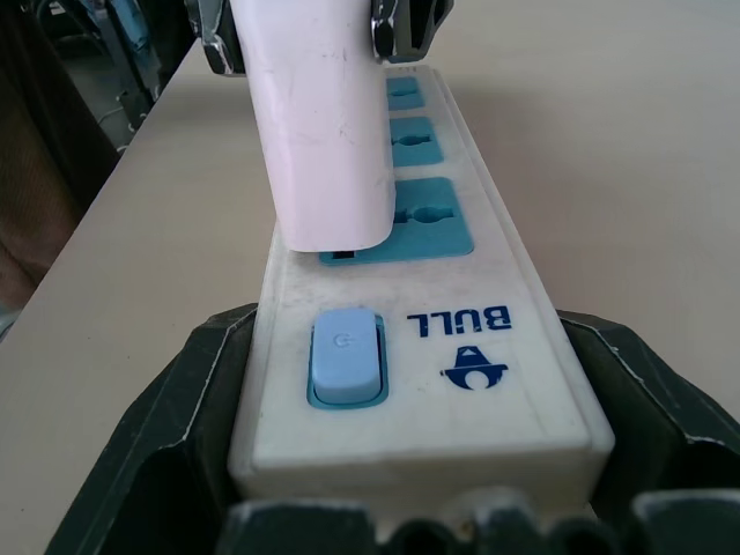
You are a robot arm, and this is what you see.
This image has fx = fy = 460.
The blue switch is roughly 1 cm across.
